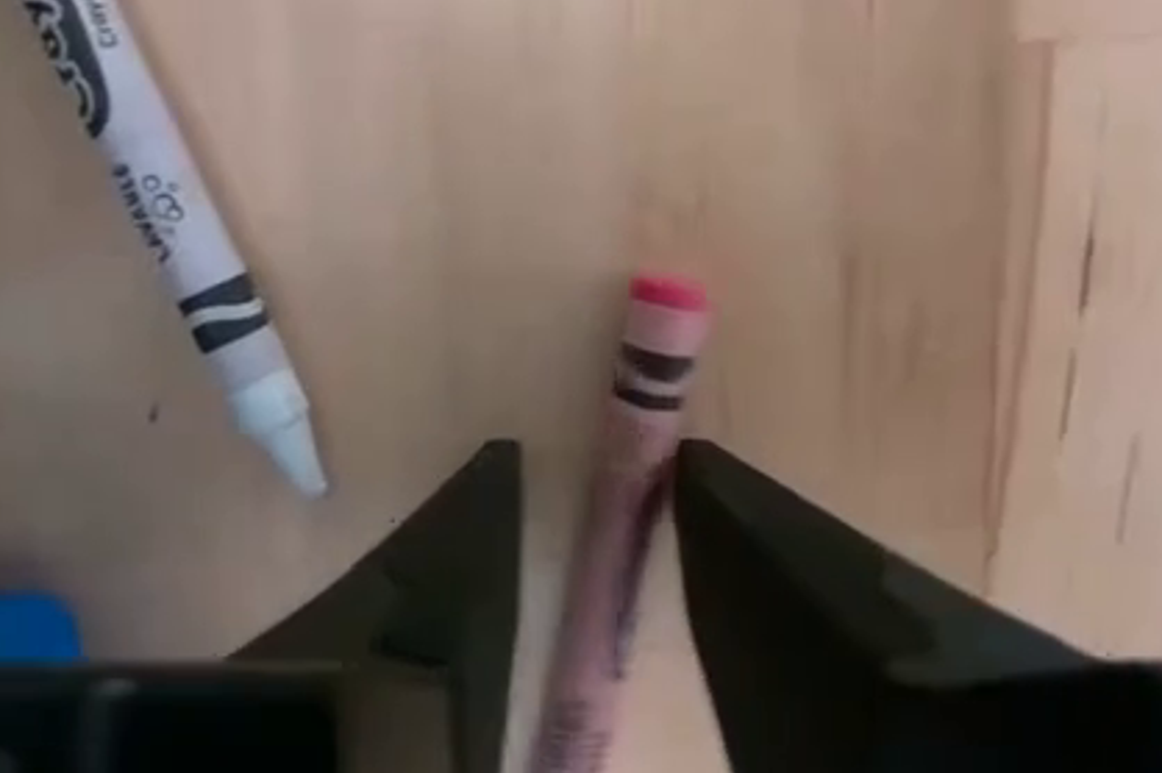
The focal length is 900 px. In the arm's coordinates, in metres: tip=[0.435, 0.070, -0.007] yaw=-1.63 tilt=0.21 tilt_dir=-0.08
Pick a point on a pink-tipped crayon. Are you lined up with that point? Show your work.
Pink-tipped crayon: at (668, 312)
Spot straight below the gripper: (607, 472)
Gap right in the image ~ 0.005 m
Gap up in the image ~ 0.021 m
Image right, in the arm's axes = (cos(yaw), sin(yaw)) = (cos(-1.63), sin(-1.63)) = (-0.059, -0.998)
Image up, in the arm's axes = (-sin(yaw), cos(yaw)) = (0.998, -0.059)
Move = gap right * image right + gap up * image up = 0.005 * (-0.059, -0.998) + 0.021 * (0.998, -0.059) = (0.021, -0.006) m
Goal = tip + move = (0.435, 0.070) + (0.021, -0.006) = (0.456, 0.064) m
Length of the move = sqrt(0.021**2 + (-0.006)**2) = 0.022 m
Lined up (within 0.02 m)? 0.022 >= 0.02, so no
